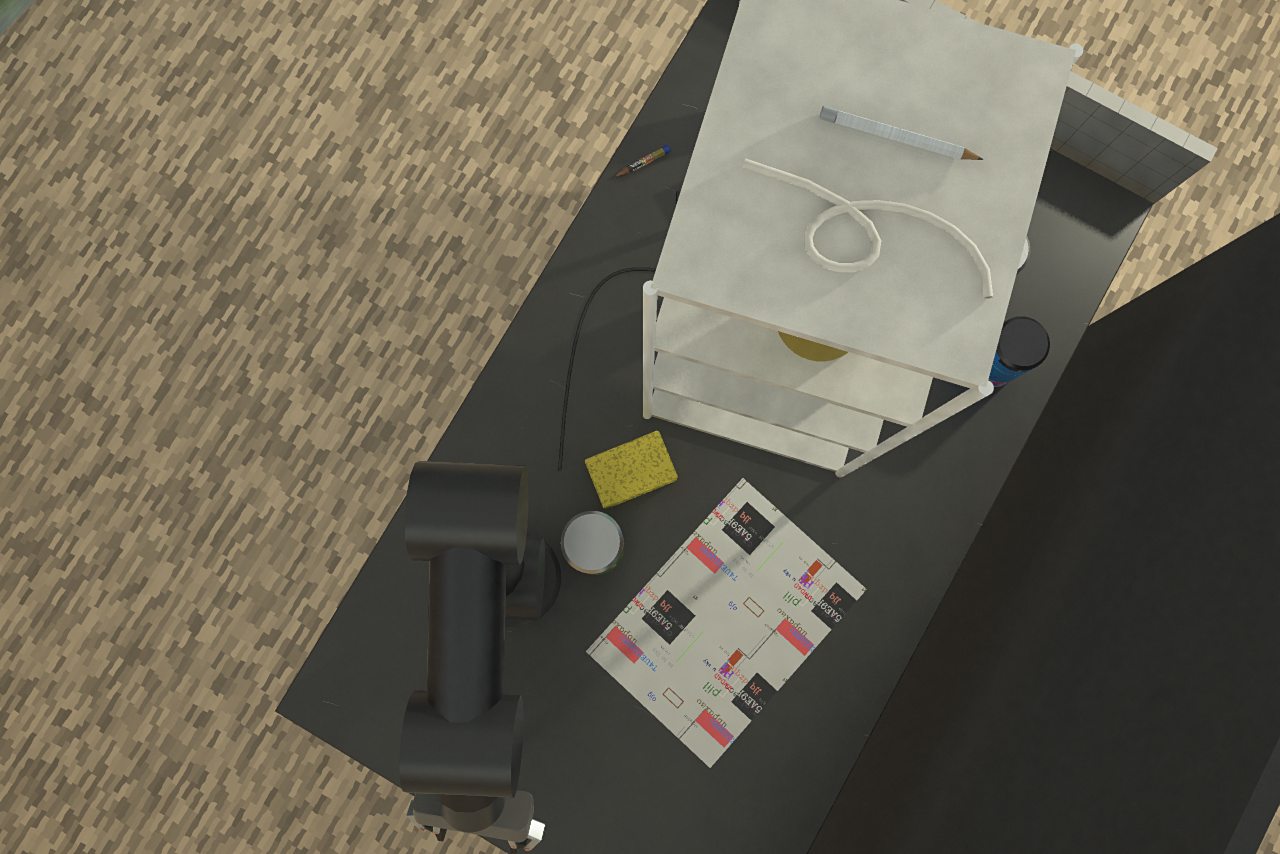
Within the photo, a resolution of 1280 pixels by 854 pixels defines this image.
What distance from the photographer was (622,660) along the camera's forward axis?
1.392 m

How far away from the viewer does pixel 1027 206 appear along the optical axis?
0.838 m

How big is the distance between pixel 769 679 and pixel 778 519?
20.1cm

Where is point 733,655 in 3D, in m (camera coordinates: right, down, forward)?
(0.118, 0.287, 1.392)

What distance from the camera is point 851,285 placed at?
82.9 centimetres

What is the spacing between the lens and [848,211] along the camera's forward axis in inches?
32.78

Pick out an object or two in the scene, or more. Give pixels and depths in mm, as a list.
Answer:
- pencil (644, 161): 1476 mm

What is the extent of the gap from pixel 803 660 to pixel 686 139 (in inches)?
27.64

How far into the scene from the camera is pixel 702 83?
4.929 ft

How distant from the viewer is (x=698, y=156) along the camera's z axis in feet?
2.769

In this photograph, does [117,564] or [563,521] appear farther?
[117,564]

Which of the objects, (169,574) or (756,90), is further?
(169,574)

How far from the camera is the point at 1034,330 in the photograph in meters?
1.327

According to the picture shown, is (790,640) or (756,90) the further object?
(790,640)

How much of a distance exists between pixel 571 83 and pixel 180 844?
6.000ft

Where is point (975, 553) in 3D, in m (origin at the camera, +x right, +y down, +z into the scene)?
(0.560, 0.211, 1.850)

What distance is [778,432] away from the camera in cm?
141.8

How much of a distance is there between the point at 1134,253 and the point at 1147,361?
102.6 cm
